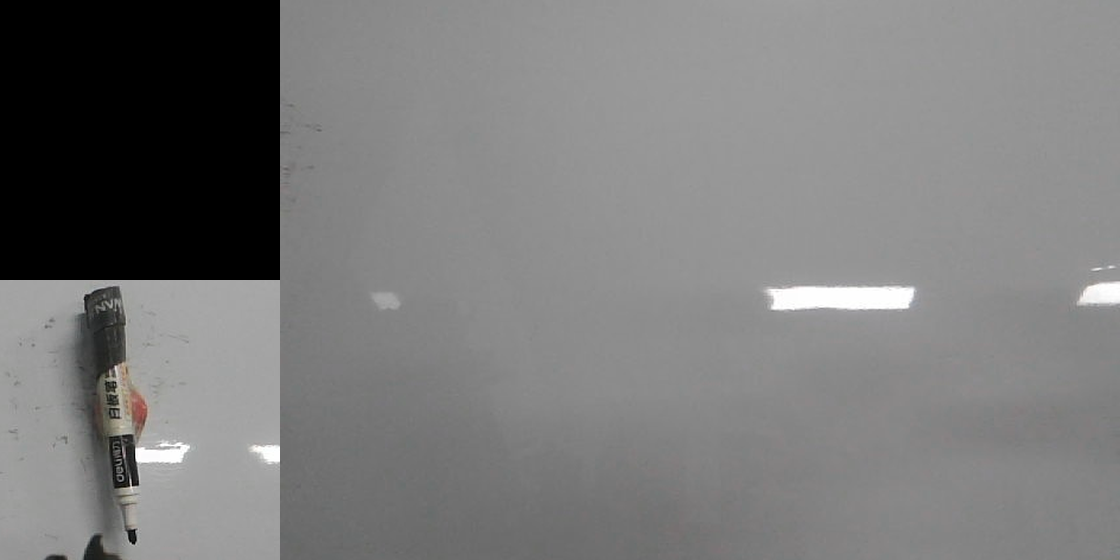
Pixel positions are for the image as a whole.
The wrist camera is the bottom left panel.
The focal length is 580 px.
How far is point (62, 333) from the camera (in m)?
0.347
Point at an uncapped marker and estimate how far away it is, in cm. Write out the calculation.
Pixel: (114, 419)
Edges: (106, 287), (137, 534)
Size in pixels = √((137 − 106)² + (534 − 287)²) = 249 px
Real size ≈ 13.9 cm
Depth = focal length × real size / size in pixels = 580 × 13.9 / 249 = 32.4 cm
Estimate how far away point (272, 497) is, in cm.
33.6
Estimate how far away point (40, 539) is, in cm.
33.9
